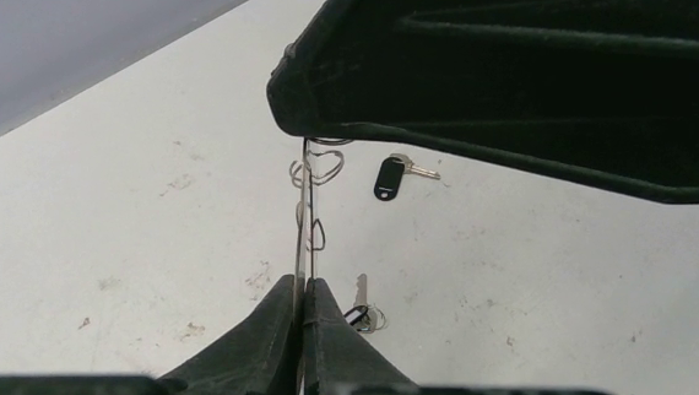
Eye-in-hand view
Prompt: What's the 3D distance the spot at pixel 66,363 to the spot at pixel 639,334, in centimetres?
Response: ~44.7 centimetres

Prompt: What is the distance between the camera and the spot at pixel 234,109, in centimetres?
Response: Roughly 57.7 centimetres.

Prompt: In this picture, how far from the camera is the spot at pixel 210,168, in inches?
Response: It's 20.8 inches away.

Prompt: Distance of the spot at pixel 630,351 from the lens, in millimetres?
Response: Looks like 393 millimetres.

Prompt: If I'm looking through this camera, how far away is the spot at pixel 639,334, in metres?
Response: About 0.400 metres from the camera.

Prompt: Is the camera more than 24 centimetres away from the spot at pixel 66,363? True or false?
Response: True.

